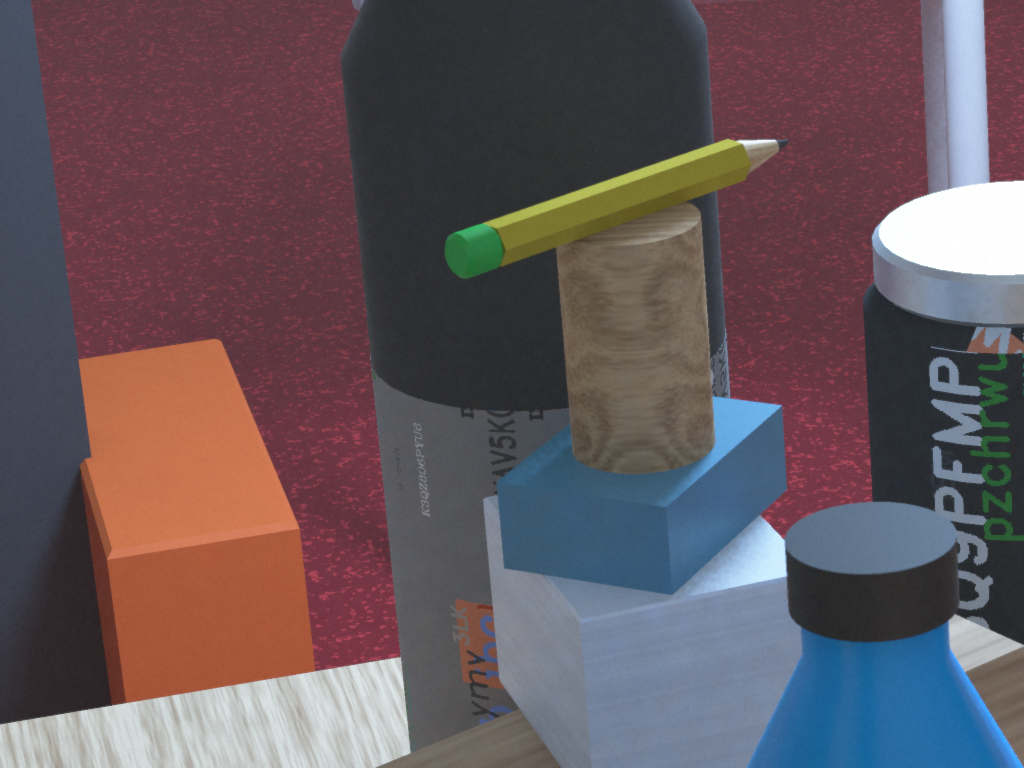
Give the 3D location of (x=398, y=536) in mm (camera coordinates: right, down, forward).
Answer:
(-28, 38, 928)

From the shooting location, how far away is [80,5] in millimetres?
4194

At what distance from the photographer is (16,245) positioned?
224.8 centimetres

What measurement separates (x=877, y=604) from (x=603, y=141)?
24.5 centimetres

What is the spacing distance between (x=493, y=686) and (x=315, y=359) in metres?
2.221

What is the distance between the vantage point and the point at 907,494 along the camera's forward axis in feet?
3.314

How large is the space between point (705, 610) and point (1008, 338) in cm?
19.5

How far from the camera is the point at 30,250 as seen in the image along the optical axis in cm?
225.1

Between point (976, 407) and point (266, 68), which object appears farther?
point (266, 68)

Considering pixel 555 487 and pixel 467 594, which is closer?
pixel 555 487

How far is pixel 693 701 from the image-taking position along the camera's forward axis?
0.822m

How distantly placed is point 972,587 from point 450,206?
0.706 ft

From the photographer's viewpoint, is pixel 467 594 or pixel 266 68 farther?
pixel 266 68

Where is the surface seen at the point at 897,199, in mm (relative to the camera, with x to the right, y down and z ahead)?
(348, -166, 3383)

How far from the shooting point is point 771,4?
13.065 feet

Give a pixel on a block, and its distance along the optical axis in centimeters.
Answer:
[642, 510], 81.0 centimeters

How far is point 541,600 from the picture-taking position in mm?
836

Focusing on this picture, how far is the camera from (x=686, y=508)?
0.815 metres
